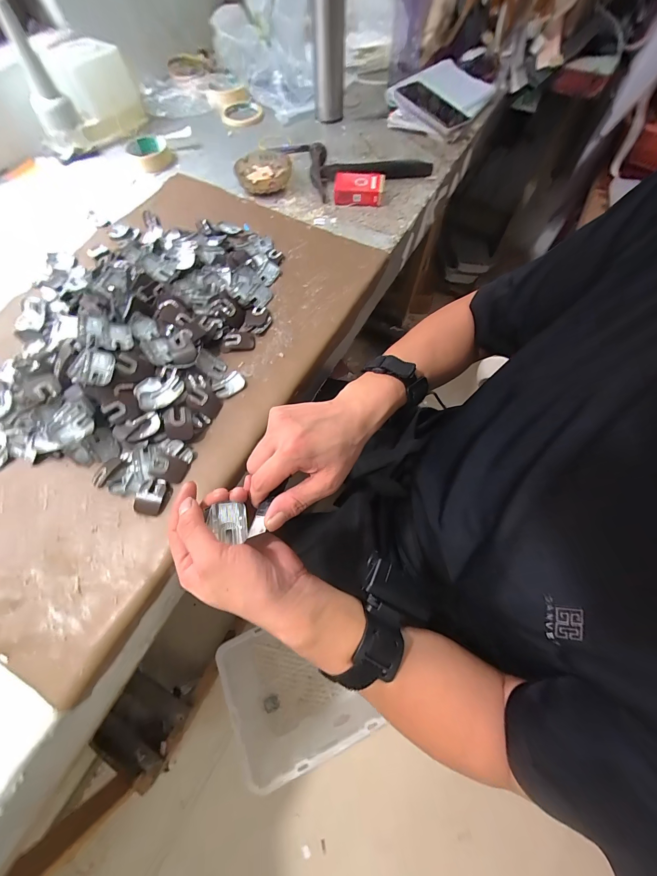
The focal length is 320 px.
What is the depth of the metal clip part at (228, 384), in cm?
41.6
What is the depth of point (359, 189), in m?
0.553
